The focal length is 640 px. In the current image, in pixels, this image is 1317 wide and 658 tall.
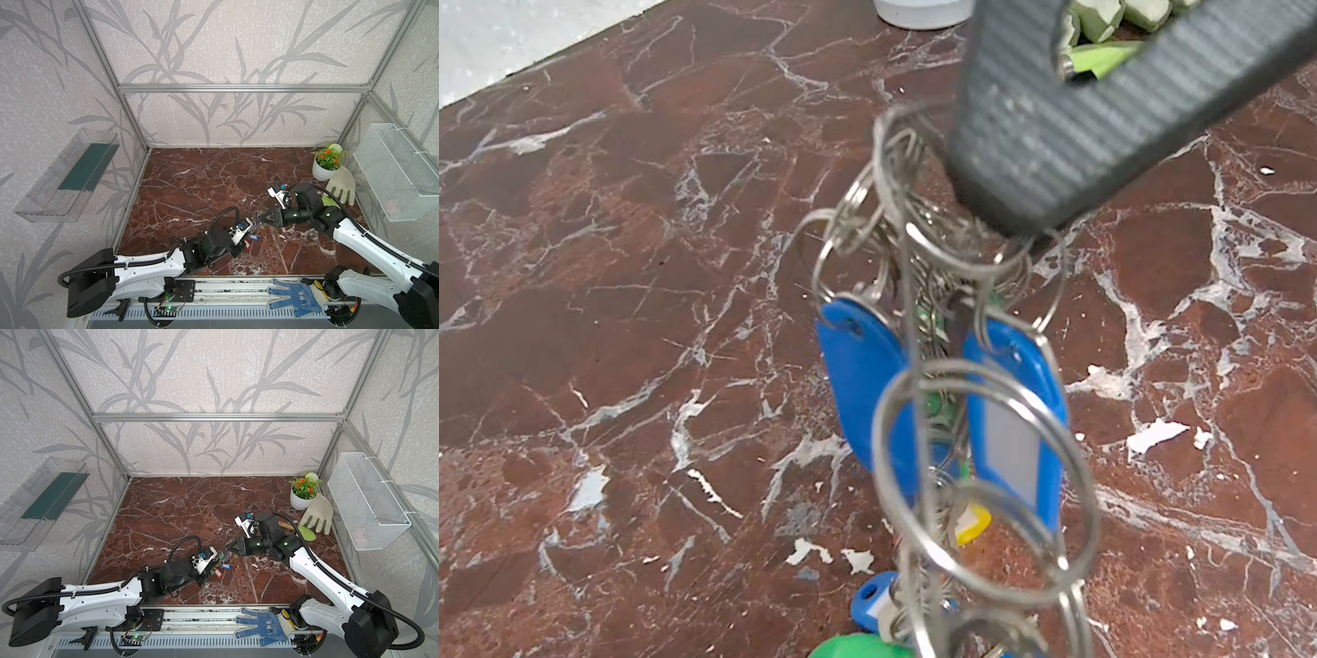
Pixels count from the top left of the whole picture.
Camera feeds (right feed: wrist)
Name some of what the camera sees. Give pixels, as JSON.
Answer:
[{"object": "split ring", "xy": [1009, 248]}]

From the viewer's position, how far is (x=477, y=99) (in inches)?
21.70

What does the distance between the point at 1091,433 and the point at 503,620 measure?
0.242m

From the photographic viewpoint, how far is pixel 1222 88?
0.227 feet

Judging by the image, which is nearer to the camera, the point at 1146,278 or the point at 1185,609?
the point at 1185,609

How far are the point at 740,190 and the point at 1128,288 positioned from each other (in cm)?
24.2

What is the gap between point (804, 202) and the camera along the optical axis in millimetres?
409

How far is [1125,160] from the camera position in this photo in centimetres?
7.3

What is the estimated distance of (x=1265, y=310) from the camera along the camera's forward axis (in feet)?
0.977

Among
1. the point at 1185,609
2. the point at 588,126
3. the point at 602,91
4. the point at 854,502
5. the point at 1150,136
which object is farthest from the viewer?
the point at 602,91

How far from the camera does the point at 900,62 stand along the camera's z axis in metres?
0.510

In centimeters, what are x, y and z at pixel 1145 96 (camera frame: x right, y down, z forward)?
(3.0, -2.4, 7.2)

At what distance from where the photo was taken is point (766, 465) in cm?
28.6

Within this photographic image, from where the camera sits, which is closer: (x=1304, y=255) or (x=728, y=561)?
(x=728, y=561)

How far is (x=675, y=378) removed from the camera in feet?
1.081

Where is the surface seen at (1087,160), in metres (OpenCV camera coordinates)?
(0.025, -0.018, 0.074)

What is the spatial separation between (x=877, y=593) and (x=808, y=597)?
0.027 meters

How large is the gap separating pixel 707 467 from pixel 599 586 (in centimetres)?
5.8
